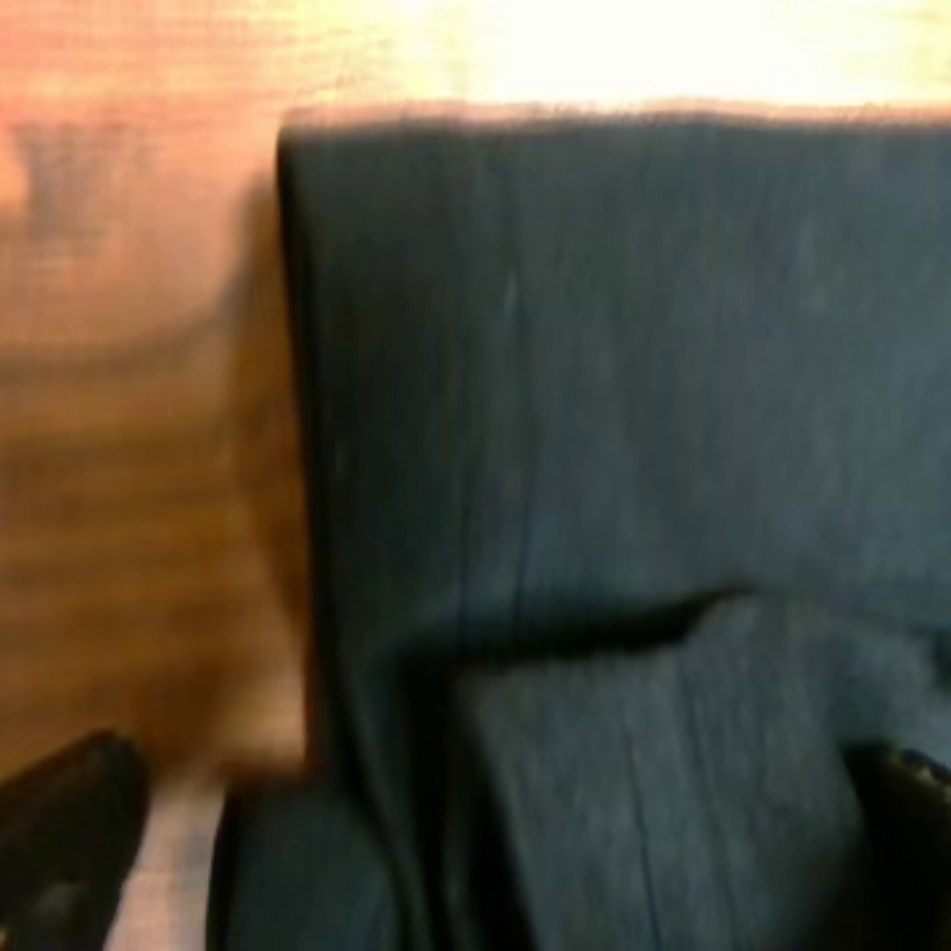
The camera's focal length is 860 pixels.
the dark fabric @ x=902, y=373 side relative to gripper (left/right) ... right
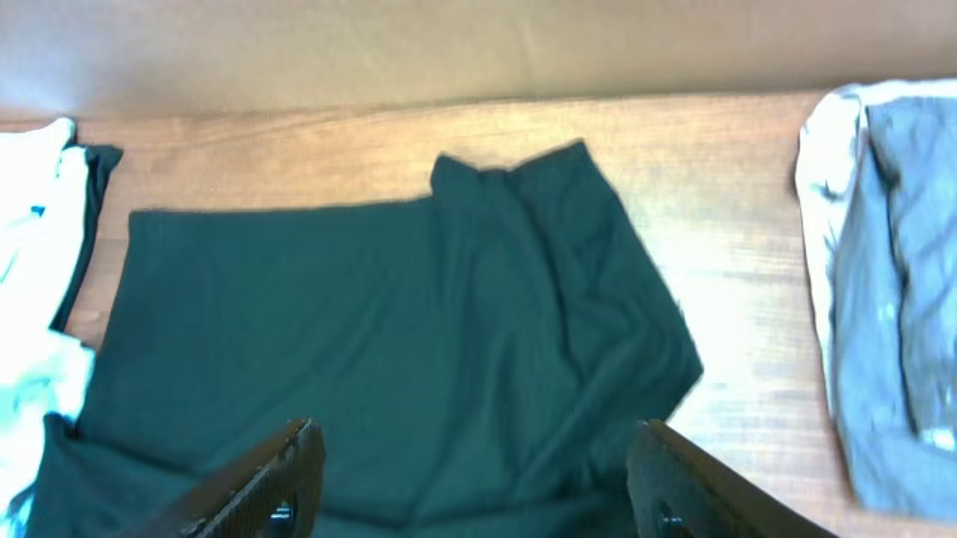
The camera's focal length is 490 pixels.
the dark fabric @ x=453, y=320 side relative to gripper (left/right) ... left
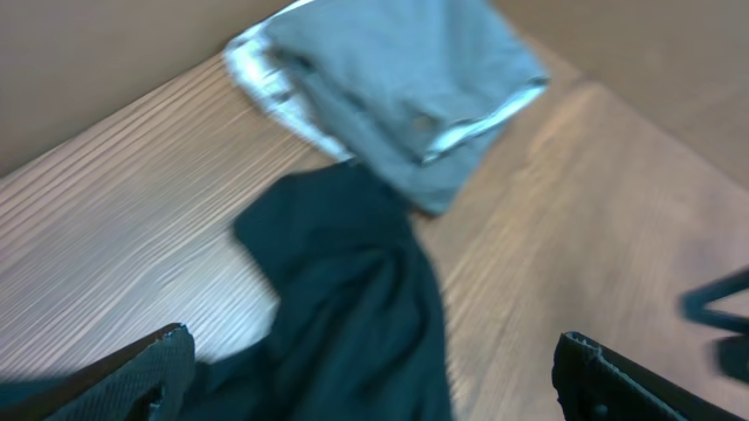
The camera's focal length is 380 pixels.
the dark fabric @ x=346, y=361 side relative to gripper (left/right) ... left
